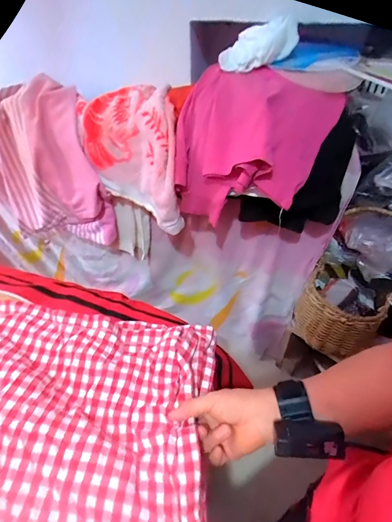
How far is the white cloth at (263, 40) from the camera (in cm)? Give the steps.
Edges: (217, 62), (297, 31)
Real span ≈ 14.5 cm
Span in the image = √((297 - 217)² + (62 - 31)²) = 86 px
Focal length ≈ 320 px
Distance = focal length · real span / span in the image = 320 · 14.5 / 86 = 54.0 cm
